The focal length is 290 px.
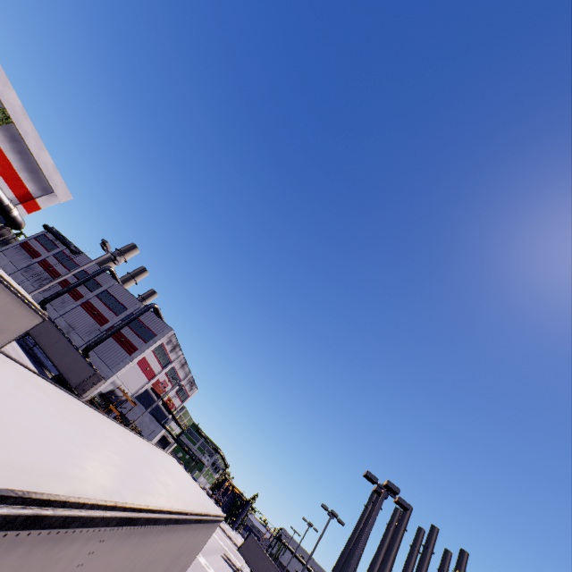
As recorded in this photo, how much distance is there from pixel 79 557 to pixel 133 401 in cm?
5028

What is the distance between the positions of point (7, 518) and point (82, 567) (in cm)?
197

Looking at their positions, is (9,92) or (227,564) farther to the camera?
(227,564)

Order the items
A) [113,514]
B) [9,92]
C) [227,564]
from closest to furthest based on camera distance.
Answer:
[113,514], [9,92], [227,564]

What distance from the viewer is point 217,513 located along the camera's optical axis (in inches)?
325

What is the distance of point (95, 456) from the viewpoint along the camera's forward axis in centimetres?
368

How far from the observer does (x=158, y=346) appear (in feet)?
152

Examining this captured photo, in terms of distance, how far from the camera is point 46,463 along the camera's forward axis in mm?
2512

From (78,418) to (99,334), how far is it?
49.1 metres

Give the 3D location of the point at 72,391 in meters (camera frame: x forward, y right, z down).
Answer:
(32.84, -24.48, 12.16)

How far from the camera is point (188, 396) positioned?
62.8 m

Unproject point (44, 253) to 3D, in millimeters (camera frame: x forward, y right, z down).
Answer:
(56875, -48077, -6487)

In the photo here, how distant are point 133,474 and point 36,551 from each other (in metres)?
2.34

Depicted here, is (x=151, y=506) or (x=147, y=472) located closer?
(x=151, y=506)

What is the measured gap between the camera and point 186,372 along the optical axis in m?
57.1

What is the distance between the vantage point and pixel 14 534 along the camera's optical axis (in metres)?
2.00

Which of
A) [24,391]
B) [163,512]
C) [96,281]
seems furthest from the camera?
[96,281]

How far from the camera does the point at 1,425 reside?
240cm

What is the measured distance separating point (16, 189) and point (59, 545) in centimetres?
2832

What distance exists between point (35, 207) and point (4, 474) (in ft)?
95.0

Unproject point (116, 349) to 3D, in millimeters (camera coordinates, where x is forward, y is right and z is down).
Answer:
(43875, -25982, 9803)

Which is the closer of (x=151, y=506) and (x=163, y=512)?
(x=151, y=506)

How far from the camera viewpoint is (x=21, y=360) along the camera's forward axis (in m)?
28.2
